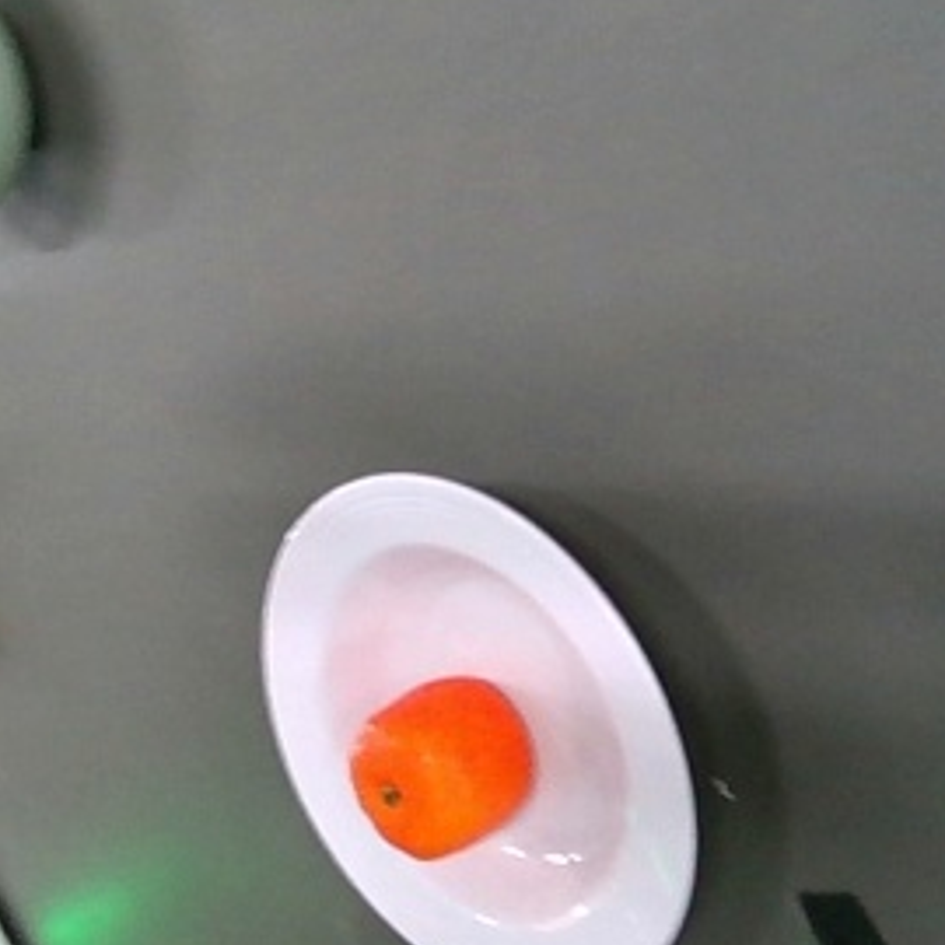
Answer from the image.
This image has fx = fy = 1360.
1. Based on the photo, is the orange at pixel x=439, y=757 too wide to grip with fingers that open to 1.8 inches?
yes
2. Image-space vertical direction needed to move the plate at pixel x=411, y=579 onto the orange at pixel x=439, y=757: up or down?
down
